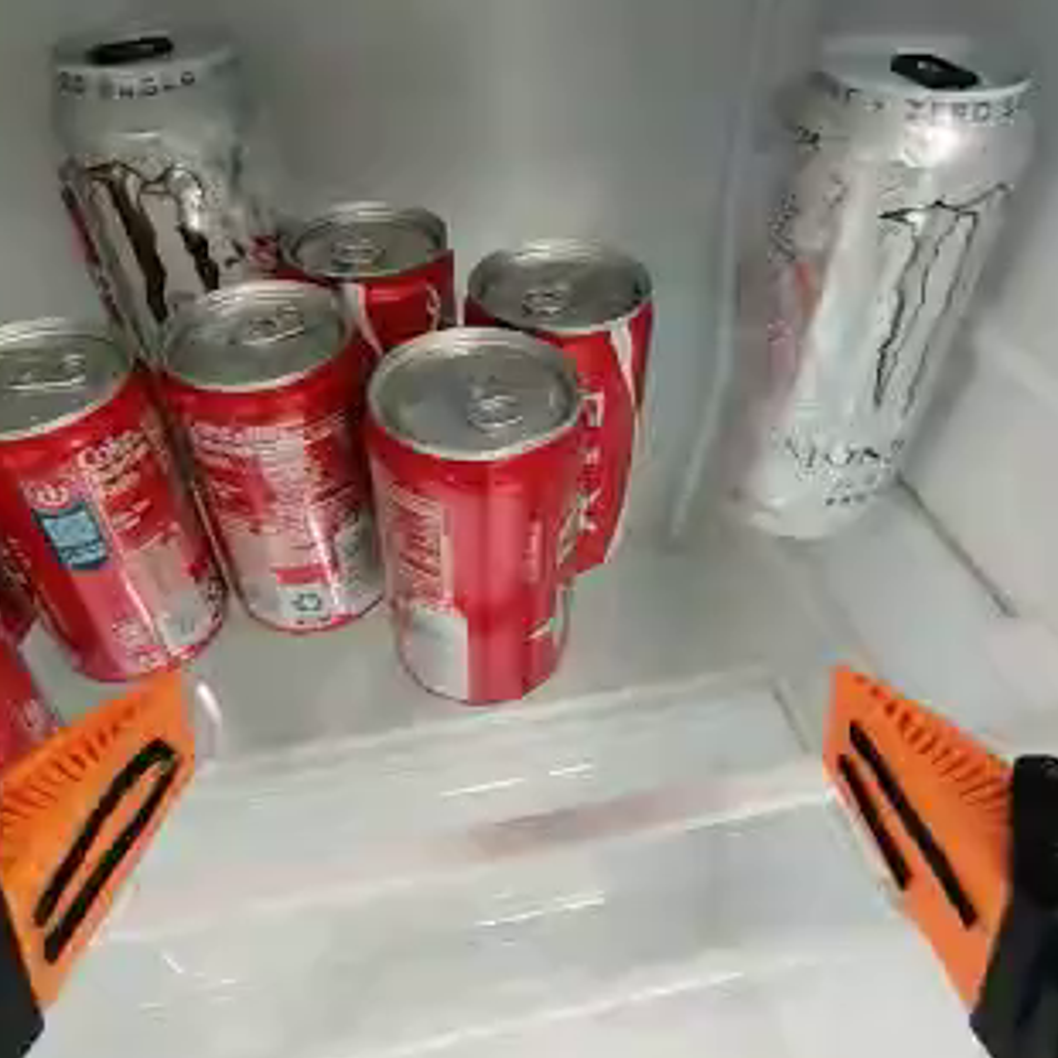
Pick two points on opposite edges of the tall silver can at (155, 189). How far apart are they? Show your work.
Actual size: about 5.9 cm
Edge pixels: (68, 209), (245, 170)
Size in the image = sqrt((245 - 68)^2 + (209 - 170)^2) = 181 px
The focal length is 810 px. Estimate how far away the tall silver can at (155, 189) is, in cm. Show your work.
Depth = focal length * actual size / size in the image = 810 * 5.9 / 181 = 26.4 cm
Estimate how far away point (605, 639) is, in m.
0.478
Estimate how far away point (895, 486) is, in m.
0.321
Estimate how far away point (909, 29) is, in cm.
27.5
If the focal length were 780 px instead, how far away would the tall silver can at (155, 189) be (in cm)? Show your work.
Depth = focal length * actual size / size in the image = 780 * 5.9 / 181 = 25.4 cm
